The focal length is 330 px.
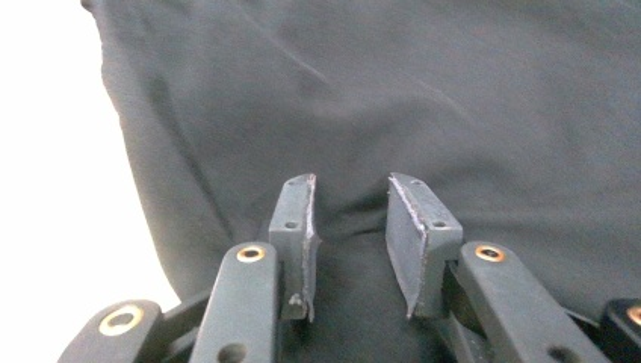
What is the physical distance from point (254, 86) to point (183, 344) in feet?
0.386

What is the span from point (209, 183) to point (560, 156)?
0.135m

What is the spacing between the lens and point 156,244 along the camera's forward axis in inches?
4.03

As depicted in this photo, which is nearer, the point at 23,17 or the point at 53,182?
the point at 53,182

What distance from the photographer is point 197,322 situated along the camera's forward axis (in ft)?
0.224

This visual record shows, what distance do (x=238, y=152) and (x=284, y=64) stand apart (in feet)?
0.186

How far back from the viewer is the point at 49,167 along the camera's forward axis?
141 millimetres

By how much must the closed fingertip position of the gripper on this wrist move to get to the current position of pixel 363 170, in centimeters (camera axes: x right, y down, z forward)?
(0.7, -1.2, 1.0)

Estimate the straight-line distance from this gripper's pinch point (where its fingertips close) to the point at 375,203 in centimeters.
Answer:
1.0

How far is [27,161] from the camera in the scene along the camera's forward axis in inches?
5.63

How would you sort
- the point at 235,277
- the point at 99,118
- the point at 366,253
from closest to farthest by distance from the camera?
1. the point at 235,277
2. the point at 366,253
3. the point at 99,118

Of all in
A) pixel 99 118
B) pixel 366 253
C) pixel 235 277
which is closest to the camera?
pixel 235 277

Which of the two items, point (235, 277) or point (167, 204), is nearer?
point (235, 277)

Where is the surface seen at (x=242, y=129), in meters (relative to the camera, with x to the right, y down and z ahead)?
(-0.033, -0.022, 0.139)

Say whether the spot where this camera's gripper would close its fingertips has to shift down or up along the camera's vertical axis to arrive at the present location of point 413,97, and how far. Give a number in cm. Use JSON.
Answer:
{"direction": "up", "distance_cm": 4.5}

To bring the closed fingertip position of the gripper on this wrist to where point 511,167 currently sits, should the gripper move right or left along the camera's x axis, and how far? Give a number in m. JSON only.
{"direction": "right", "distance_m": 0.061}

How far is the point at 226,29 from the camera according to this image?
17.7 centimetres

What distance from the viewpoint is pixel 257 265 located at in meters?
0.067

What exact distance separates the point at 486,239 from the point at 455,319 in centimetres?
4.5

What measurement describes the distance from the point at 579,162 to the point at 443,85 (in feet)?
0.209

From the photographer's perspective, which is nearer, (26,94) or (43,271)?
(43,271)

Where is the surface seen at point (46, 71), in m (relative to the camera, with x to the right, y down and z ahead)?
(-0.144, -0.058, 0.171)

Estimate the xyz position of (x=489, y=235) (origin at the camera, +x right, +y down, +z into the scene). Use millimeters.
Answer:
(55, 18, 108)

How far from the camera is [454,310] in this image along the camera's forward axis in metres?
0.072

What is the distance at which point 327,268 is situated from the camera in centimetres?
10.1

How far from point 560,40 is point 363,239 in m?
0.151

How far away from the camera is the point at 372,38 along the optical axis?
6.74 inches
